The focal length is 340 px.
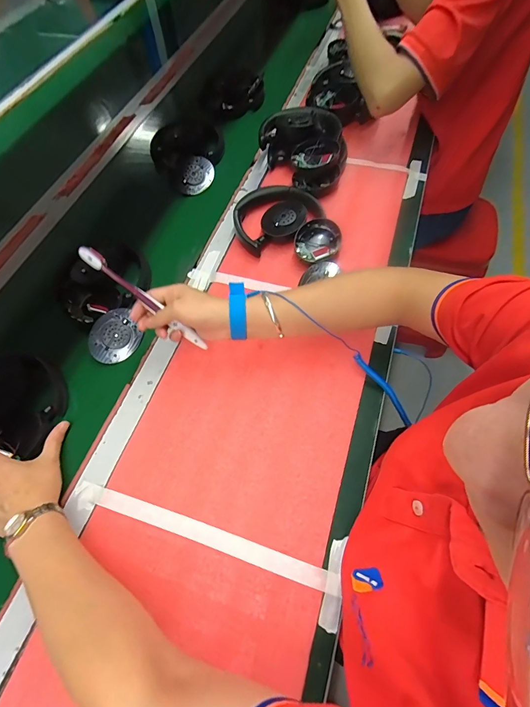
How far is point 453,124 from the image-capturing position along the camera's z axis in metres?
0.717

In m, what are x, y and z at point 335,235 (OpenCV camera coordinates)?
(0.116, -0.194, 0.559)

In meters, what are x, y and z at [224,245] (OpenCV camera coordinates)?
(-0.070, -0.187, 0.583)

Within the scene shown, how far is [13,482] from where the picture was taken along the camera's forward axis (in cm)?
37.1

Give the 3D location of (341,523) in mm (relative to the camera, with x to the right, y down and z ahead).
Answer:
(87, 194, 384)

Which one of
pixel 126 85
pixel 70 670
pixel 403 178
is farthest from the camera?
pixel 126 85

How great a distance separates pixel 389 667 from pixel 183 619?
0.222 metres

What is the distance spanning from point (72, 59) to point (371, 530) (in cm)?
138.6

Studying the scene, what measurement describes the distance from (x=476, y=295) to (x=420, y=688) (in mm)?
298

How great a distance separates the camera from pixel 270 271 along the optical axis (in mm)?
559

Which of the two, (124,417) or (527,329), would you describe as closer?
(527,329)

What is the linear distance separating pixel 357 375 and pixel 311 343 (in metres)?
0.078

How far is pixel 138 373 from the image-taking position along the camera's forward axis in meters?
0.481

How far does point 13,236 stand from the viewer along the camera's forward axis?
24.63 inches

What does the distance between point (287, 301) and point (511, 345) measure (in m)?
0.220

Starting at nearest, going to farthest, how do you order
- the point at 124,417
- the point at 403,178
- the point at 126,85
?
the point at 124,417, the point at 403,178, the point at 126,85

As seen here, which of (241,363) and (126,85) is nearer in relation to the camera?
(241,363)

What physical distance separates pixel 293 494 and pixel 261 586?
96mm

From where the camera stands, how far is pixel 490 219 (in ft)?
2.965

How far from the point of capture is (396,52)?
54.2 cm

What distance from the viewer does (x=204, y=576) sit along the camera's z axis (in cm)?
35.9

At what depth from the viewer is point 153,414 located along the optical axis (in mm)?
448
